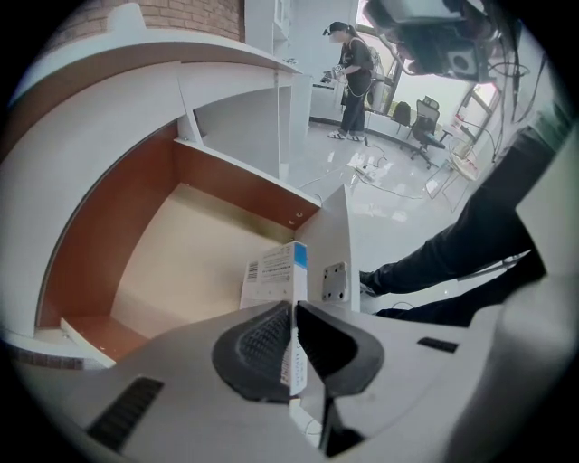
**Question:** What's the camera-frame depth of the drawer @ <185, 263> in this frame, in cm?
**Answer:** ~18.5 cm

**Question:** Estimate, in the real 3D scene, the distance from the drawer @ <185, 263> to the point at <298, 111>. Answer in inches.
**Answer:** ~61.4 in

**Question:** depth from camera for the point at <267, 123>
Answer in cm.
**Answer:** ~54.9 cm

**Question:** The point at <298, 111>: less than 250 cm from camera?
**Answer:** yes

